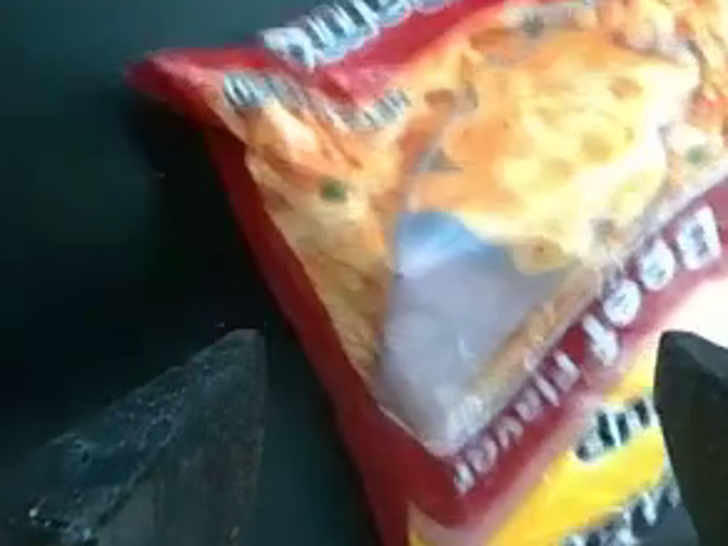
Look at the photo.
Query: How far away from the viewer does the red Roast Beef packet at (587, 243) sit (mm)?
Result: Depth: 108 mm.
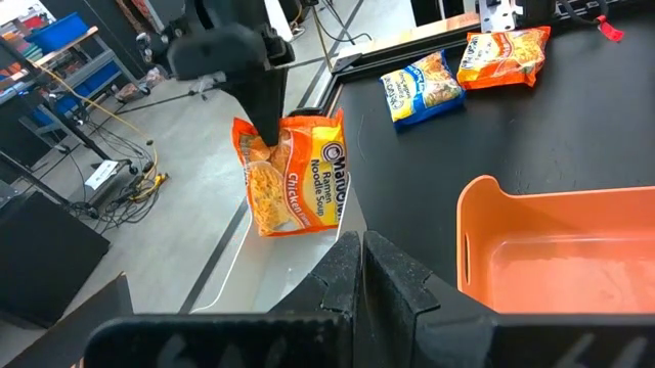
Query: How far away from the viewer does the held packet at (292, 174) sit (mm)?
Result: Depth: 324 mm.
